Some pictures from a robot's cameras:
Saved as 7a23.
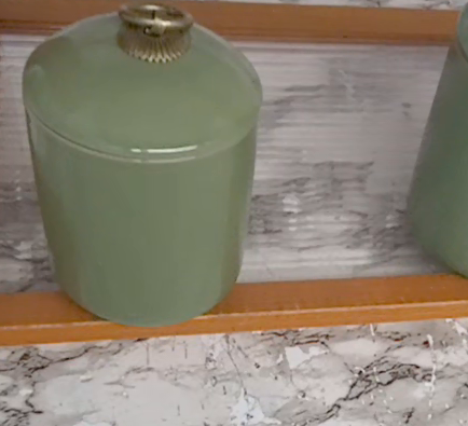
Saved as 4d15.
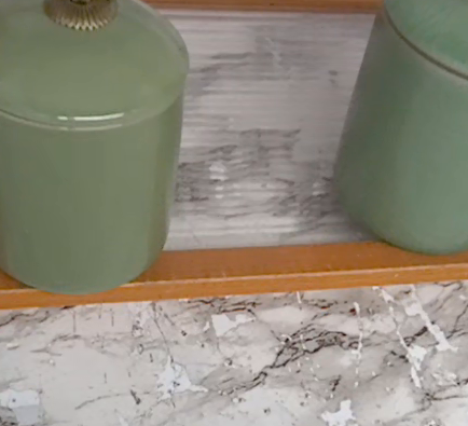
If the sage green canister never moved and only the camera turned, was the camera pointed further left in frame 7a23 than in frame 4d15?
yes
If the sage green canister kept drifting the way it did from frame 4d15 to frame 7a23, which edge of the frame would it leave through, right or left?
right
